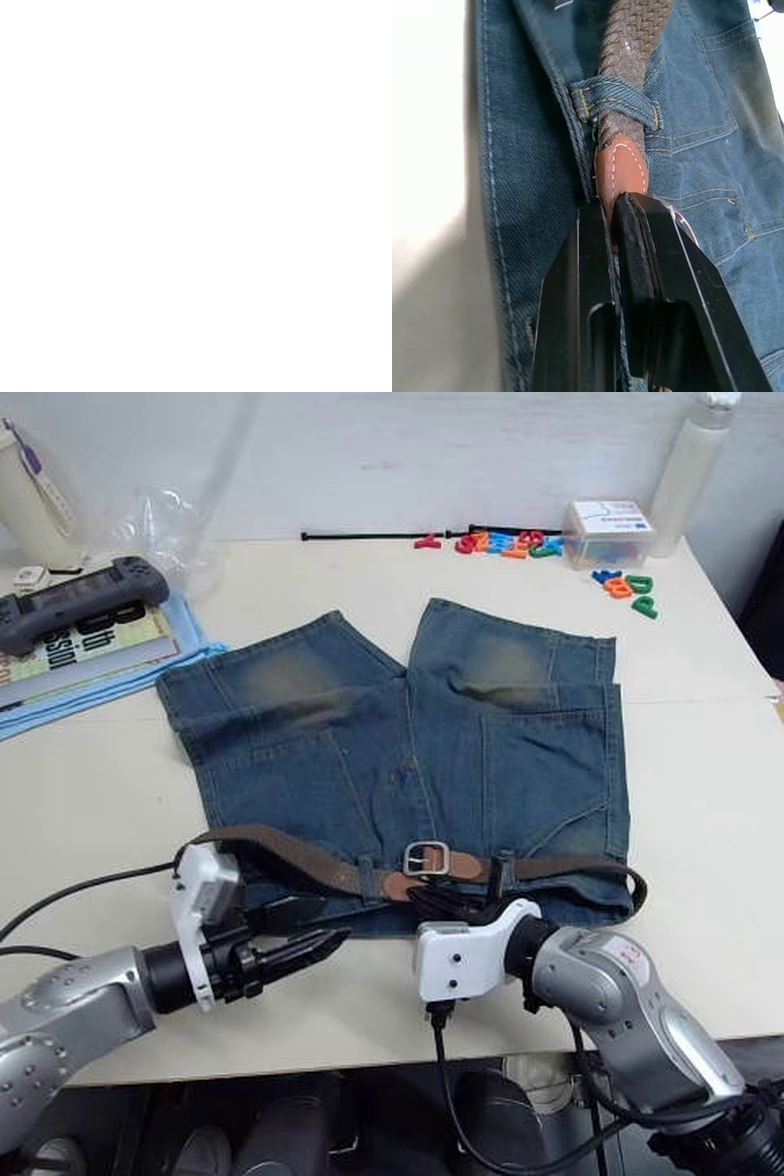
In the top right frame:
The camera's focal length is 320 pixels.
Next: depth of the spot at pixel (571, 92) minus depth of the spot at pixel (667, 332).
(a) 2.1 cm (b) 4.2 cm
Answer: (b) 4.2 cm
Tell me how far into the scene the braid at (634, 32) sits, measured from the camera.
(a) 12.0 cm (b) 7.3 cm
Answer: (a) 12.0 cm
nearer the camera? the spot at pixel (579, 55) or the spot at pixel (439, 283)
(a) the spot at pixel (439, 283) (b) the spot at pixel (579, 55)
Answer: (a) the spot at pixel (439, 283)
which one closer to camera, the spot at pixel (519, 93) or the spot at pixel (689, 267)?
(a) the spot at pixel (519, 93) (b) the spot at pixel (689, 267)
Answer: (b) the spot at pixel (689, 267)
